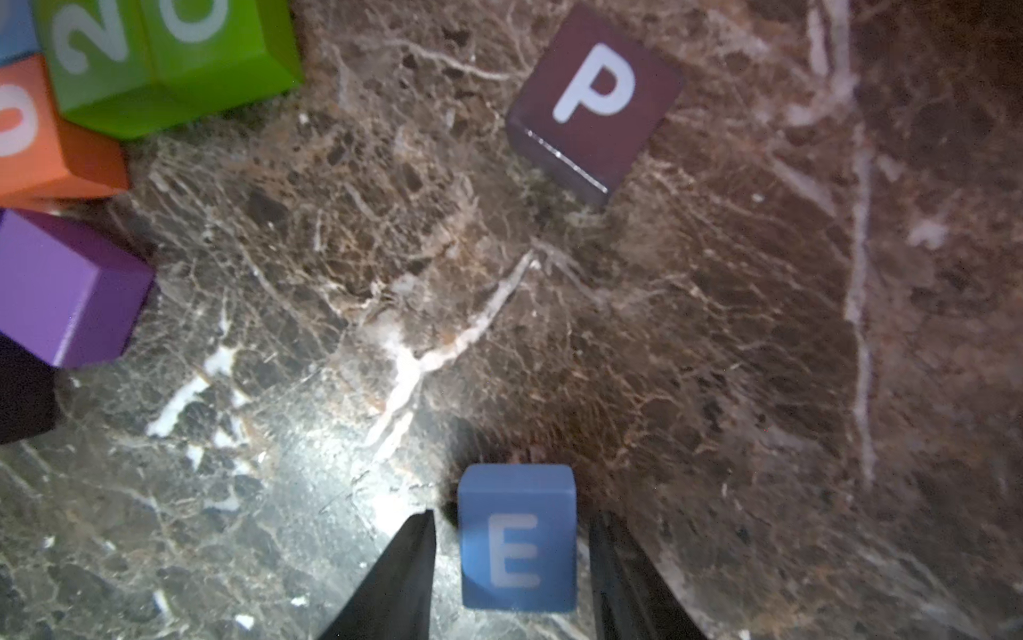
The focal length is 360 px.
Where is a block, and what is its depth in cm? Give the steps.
Location: (517, 501)
Endpoints: (460, 538), (575, 538)
Apparent size = 575 − 460 = 115 px
True size ≈ 2.8 cm
Distance = focal length × true size ÷ apparent size = 360 × 2.8 ÷ 115 = 8.8 cm
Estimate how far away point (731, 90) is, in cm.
9.2
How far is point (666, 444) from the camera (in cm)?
10.0
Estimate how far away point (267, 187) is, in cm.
10.4
